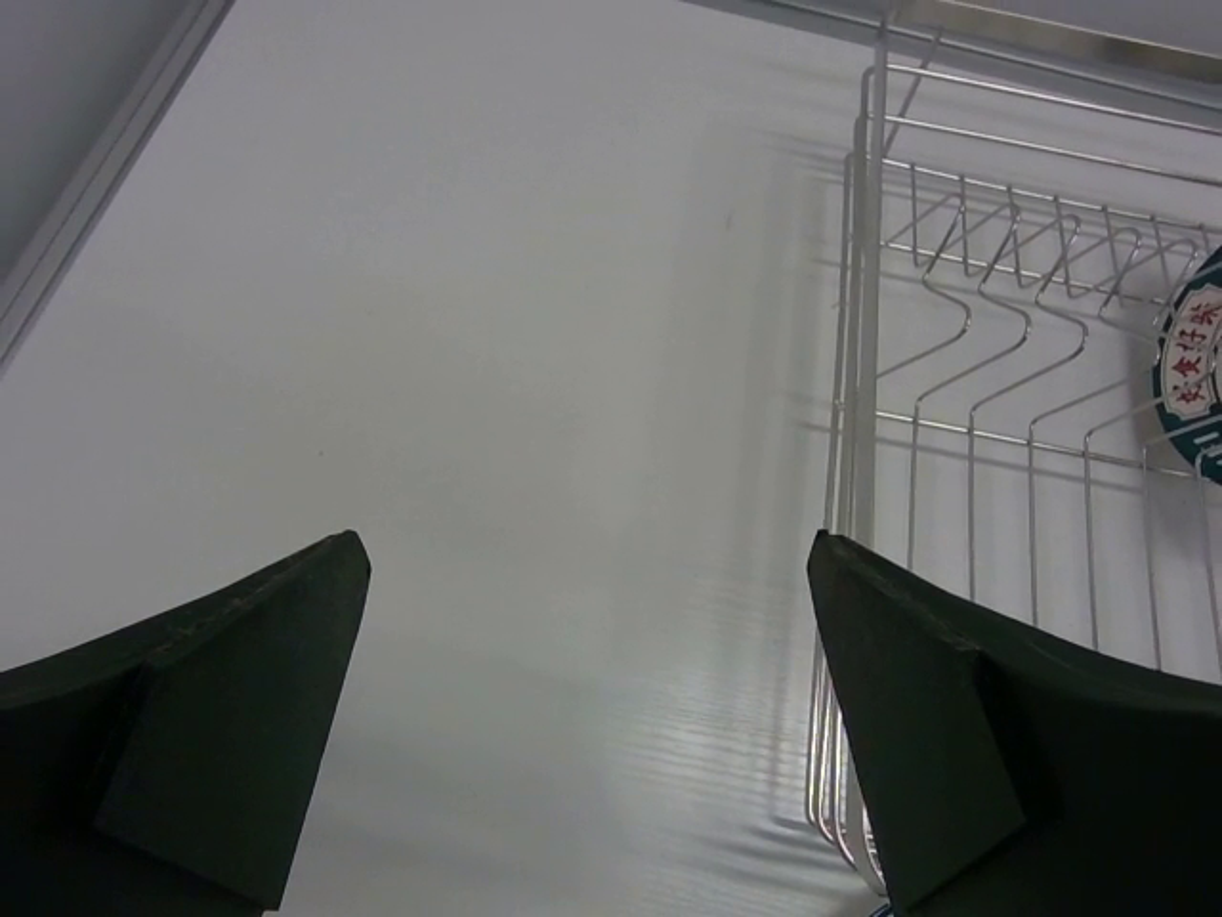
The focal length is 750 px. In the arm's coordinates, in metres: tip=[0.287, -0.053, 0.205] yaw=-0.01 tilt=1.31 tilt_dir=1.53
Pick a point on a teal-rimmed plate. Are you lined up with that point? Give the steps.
Teal-rimmed plate: pixel (1194, 373)
Going straight down, the gripper lands at: (547, 692)
Error right in the picture ≈ 0.346 m
Error up in the picture ≈ 0.163 m
Picture right, in the arm's axes = (cos(yaw), sin(yaw)) = (cos(-0.01), sin(-0.01)) = (1.000, -0.010)
Picture up, in the arm's axes = (-sin(yaw), cos(yaw)) = (0.010, 1.000)
Move = error right × picture right + error up × picture up = 0.346 × (1.000, -0.010) + 0.163 × (0.010, 1.000) = (0.348, 0.160) m
Goal = tip + move = (0.287, -0.053) + (0.348, 0.160) = (0.635, 0.107) m
Length of the move = √(0.348² + 0.160²) = 0.383 m
Lined up (within 0.02 m)? 0.383 ≥ 0.02, so no
